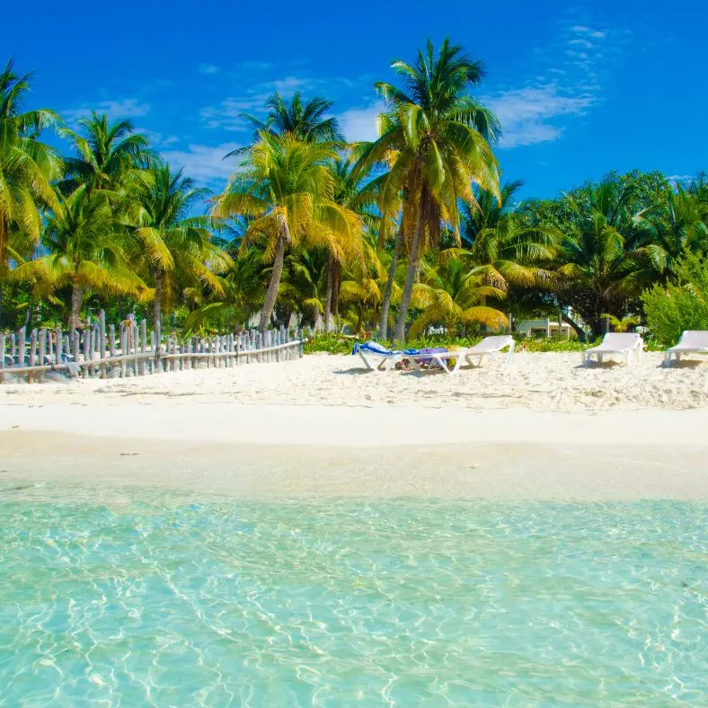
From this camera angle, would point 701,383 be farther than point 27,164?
No

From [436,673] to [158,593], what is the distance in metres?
1.67

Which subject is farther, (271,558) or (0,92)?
(0,92)

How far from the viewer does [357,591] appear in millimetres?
3949

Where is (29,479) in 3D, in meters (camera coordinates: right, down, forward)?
(-2.99, 1.16, 6.66)

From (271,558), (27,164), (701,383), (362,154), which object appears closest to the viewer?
(271,558)

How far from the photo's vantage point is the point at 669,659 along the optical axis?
10.5 feet

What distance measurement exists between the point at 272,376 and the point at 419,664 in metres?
14.3

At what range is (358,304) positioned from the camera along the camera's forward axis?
37583 millimetres

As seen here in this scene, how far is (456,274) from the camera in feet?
94.5

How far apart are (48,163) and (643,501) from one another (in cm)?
1907

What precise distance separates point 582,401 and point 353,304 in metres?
27.3

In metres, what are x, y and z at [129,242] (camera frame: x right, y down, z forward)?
(-8.43, -4.21, 27.19)

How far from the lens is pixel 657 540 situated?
15.5 ft

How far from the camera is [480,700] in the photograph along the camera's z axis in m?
2.88

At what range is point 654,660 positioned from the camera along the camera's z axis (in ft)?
10.5

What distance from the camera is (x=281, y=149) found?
932 inches

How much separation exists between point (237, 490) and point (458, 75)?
1944cm

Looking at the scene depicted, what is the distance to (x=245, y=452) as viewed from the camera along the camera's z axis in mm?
7976

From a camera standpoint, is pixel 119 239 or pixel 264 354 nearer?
pixel 264 354

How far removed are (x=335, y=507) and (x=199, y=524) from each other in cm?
107

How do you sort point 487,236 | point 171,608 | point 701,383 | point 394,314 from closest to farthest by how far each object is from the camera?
point 171,608 → point 701,383 → point 487,236 → point 394,314

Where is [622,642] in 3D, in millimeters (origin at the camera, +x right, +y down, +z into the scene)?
(1258, 1355, 3347)
